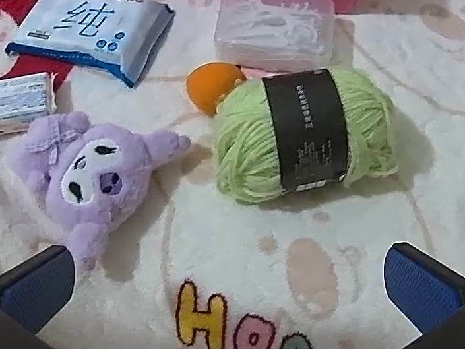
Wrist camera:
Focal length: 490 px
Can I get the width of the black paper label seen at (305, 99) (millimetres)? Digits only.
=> 42
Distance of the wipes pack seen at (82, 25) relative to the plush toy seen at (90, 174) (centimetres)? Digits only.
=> 14.6
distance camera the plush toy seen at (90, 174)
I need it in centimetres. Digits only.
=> 28.1
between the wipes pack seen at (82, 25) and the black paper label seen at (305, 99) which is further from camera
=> wipes pack
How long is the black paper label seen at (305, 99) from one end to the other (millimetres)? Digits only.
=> 70
